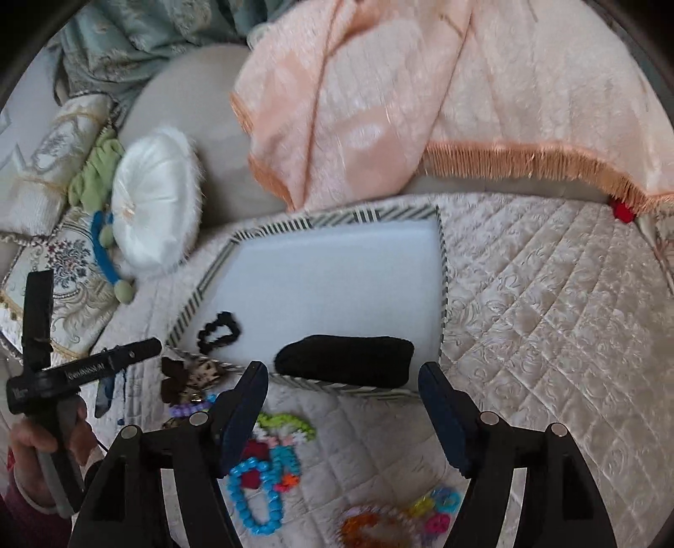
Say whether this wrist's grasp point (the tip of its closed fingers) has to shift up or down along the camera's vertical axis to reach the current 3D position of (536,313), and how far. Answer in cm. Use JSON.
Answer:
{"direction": "up", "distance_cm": 2.3}

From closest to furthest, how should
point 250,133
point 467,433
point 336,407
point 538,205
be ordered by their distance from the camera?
point 467,433, point 336,407, point 538,205, point 250,133

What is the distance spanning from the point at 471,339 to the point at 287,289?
222 millimetres

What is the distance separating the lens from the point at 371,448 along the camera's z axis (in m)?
0.18

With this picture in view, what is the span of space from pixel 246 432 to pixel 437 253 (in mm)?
270

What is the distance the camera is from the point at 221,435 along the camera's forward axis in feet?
0.22

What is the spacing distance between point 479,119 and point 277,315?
0.37 m

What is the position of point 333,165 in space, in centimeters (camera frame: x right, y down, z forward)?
(-0.9, -21.8, 38.4)

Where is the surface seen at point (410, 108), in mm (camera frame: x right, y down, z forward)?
(94, -252, 268)

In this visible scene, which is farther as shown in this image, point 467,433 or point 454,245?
point 454,245

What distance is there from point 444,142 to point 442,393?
0.34 m

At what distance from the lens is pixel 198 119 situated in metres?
0.41

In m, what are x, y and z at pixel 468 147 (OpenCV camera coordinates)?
(0.177, -0.207, 0.280)

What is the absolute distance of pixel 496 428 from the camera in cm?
6.4

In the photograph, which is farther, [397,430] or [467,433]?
[397,430]

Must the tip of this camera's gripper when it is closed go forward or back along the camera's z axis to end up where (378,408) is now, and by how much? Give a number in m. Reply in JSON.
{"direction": "forward", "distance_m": 0.070}

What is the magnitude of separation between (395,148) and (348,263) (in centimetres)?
18.2

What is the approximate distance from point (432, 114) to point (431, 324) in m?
0.27

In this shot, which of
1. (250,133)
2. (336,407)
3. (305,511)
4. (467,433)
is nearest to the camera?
(467,433)

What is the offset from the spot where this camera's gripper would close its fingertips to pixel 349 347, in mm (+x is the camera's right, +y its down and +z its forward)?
(6, 2, 74)

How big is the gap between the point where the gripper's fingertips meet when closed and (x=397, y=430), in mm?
96

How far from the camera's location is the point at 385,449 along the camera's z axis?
174 millimetres

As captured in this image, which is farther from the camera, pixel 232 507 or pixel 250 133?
pixel 250 133

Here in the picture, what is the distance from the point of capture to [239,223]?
0.57m

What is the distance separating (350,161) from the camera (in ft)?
1.19

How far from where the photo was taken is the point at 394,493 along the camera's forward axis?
148mm

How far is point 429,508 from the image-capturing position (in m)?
0.12
